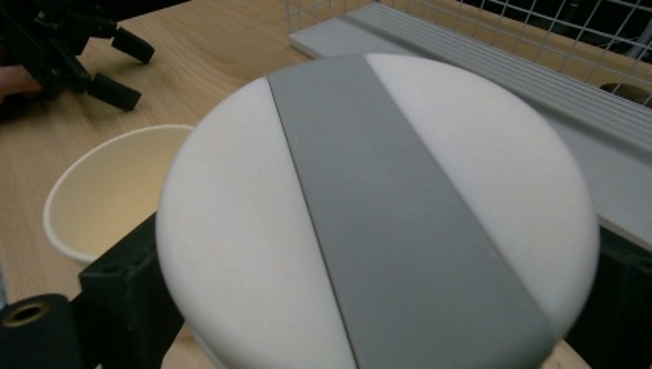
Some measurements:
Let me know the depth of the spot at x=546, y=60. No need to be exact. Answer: About 377mm.
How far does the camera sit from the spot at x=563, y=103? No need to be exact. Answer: About 299mm.
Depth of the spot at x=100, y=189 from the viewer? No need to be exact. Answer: About 170mm.
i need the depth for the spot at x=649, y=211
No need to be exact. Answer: About 220mm.
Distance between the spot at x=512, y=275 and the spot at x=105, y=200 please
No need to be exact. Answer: About 187mm.
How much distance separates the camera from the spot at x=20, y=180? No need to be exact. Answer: About 280mm.
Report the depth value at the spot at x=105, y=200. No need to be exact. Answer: About 173mm.
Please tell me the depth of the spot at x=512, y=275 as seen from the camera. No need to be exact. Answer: About 56mm.
